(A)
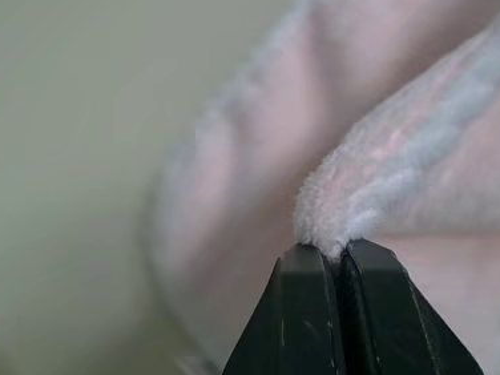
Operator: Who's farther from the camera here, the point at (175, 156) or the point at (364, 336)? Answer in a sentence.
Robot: The point at (175, 156) is deeper.
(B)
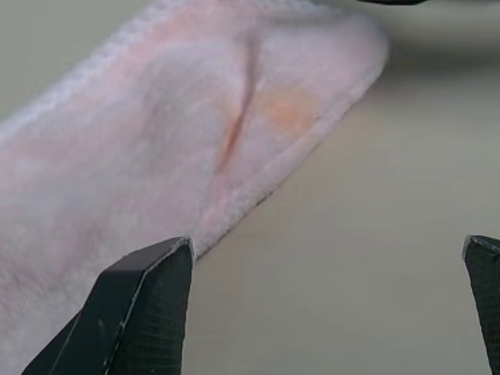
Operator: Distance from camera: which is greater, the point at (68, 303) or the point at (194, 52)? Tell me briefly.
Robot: Farther: the point at (194, 52)
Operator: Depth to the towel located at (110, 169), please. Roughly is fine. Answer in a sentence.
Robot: That's 189mm.
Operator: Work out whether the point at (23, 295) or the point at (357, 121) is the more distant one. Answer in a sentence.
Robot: My answer is the point at (357, 121).
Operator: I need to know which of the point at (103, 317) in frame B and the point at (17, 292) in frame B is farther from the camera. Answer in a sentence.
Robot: The point at (17, 292) in frame B is further away.
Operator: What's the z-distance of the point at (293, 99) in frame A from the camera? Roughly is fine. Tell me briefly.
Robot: Somewhere near 194mm.
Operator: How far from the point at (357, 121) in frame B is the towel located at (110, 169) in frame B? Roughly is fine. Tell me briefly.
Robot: Around 102mm.
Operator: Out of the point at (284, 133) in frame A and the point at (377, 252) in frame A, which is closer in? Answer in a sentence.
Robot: The point at (377, 252) in frame A is nearer.
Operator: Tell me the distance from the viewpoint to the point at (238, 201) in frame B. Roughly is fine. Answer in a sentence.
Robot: It's about 187mm away.
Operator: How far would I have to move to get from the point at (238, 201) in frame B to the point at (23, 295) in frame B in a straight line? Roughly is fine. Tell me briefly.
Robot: About 75mm apart.
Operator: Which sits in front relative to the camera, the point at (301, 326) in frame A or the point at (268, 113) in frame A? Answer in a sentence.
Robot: The point at (301, 326) in frame A sits closer.
